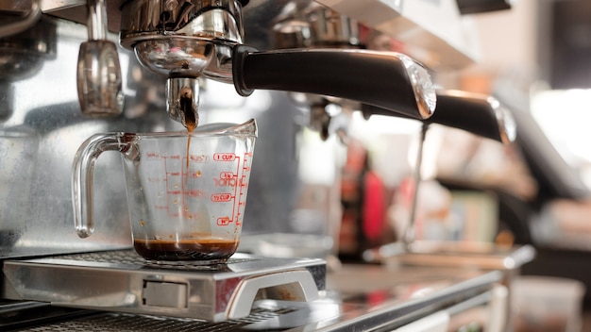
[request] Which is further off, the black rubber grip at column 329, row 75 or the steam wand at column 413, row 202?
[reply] The steam wand
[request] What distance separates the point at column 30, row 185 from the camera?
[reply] 0.801 meters
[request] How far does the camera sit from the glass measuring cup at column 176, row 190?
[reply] 0.751 meters
